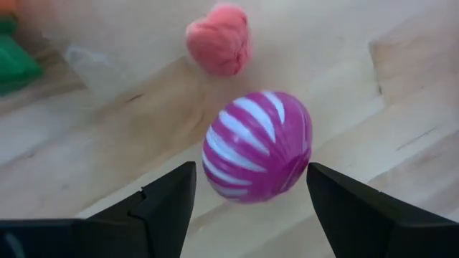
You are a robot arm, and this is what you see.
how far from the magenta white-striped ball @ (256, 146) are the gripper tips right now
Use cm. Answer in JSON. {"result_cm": 2.6}
